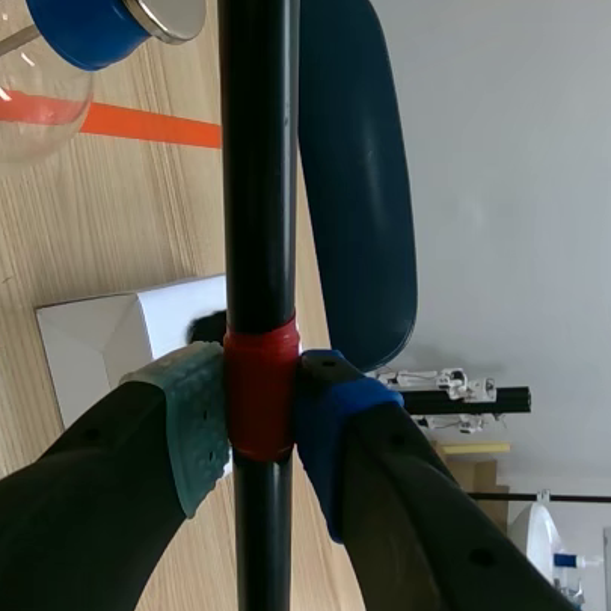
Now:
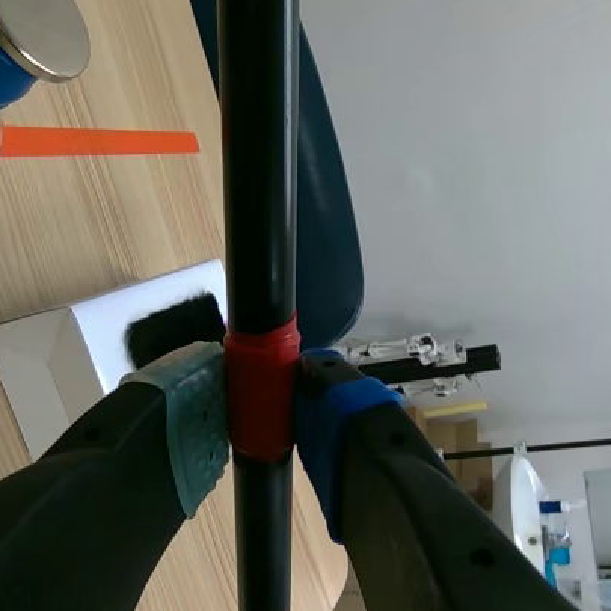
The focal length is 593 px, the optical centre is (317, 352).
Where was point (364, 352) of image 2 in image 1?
[392, 379]
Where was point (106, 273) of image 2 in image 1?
[166, 266]
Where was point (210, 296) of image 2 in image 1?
hidden
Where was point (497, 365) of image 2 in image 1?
[527, 408]
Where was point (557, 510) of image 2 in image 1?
[572, 565]
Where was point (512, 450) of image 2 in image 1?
[533, 497]
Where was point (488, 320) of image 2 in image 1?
[522, 361]
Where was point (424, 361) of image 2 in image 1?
[453, 395]
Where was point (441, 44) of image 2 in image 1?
[510, 77]
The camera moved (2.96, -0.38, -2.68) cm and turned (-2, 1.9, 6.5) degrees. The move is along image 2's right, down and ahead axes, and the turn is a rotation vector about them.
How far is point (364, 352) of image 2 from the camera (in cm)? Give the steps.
In image 1: (392, 379)
Lens distortion: small
Corrected for the turn = (392, 379) rotated by (2, -1.9, -6.5) degrees = (373, 351)
Parallax in x = 373 - 364 = 9 px, too small to triangulate
Depth ≈ 200.5 cm
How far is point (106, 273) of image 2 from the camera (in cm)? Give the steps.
In image 1: (166, 266)
Lens distortion: small
Corrected for the turn = (166, 266) rotated by (2, -1.9, -6.5) degrees = (134, 263)
Parallax in x = 134 - 106 = 28 px
Pixels from centre = 134 - 317 = -183 px
Depth = (focal length * move right - pixels from centre * move ahead) / parallax = (593 * 2.96 - (-183) * (-2.68)) / 28 = (1755.28 - 490.44) / 28 = 1264.84 / 28 = 45.2 cm
